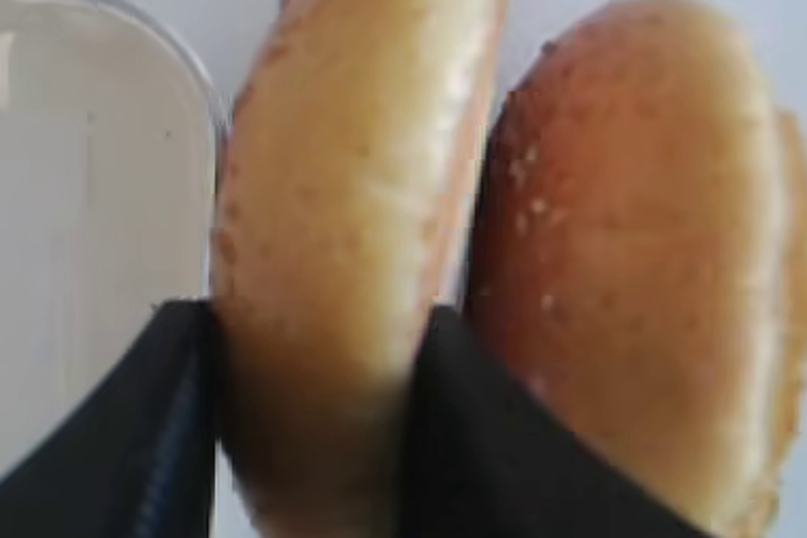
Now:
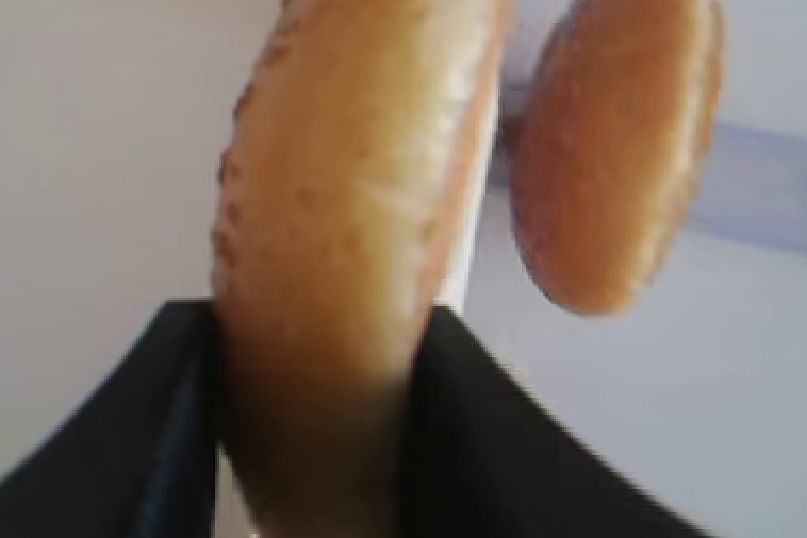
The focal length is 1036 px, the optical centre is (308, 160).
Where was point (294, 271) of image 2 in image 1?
moved
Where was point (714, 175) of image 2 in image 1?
hidden
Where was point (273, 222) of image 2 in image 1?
moved
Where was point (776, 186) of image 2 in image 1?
out of view
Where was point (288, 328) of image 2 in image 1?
moved
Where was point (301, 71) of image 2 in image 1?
moved
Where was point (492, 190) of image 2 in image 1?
hidden
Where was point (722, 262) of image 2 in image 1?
hidden
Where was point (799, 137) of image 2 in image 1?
out of view
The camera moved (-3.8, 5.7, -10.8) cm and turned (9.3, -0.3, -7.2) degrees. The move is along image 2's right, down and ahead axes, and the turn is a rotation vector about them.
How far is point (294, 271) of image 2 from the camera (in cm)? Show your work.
Same point in image 1: it moved, so can't triangulate
Depth: about 9.9 cm
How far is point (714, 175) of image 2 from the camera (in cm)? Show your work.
Same point in image 1: hidden, so can't triangulate
Depth: about 30.9 cm
